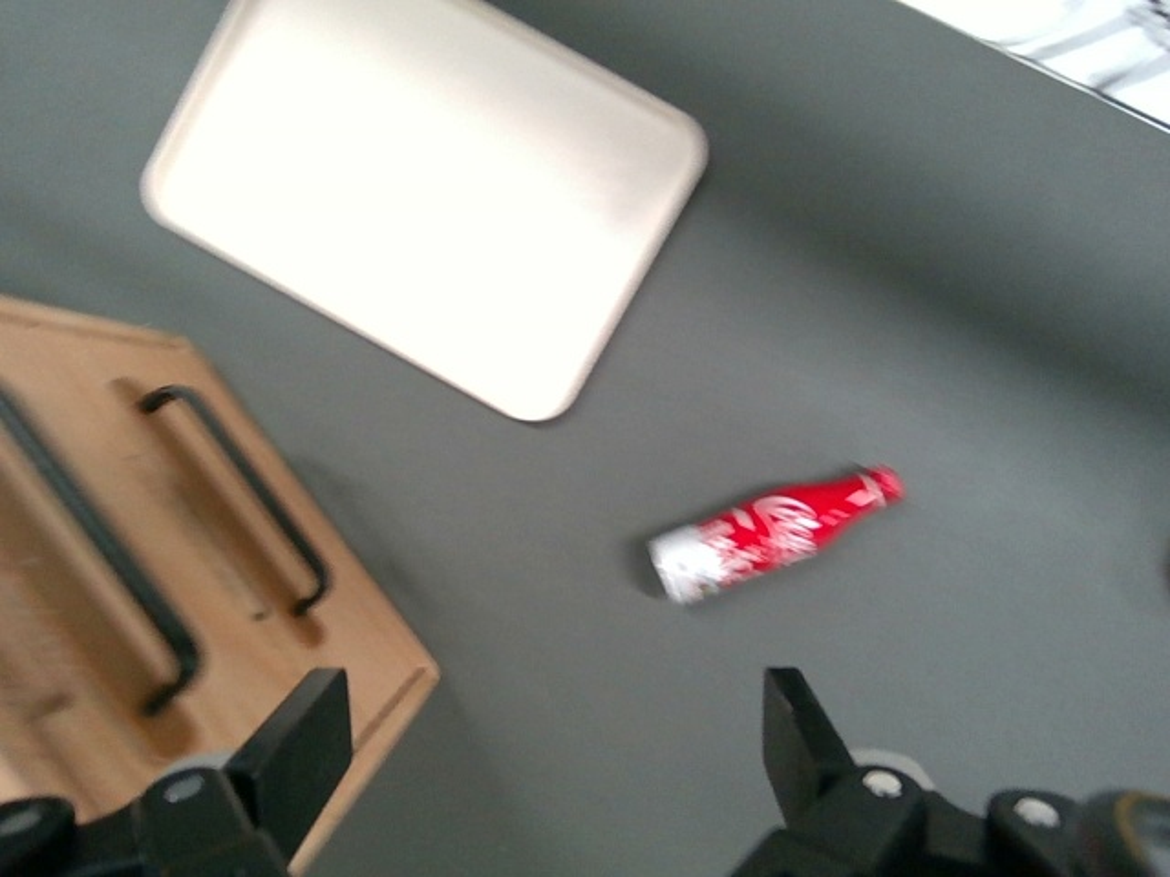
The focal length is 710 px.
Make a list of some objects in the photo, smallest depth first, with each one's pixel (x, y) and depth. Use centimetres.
- wooden drawer cabinet: [265, 589]; 43.1 cm
- red coca-cola bottle: [787, 525]; 52.4 cm
- white rectangular tray: [459, 189]; 56.1 cm

